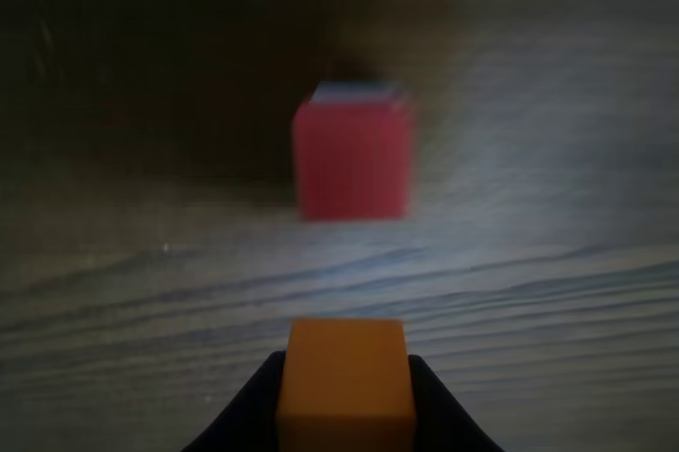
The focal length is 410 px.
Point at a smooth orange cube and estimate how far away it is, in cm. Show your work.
Pixel: (344, 414)
Endpoints: (281, 386), (410, 386)
Span in the image = 410 - 281 = 129 px
Physical span ≈ 2.4 cm
Depth = focal length × physical span / span in the image = 410 × 2.4 / 129 = 7.6 cm
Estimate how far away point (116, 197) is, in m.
0.153
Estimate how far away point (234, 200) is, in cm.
15.4
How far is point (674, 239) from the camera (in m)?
0.161
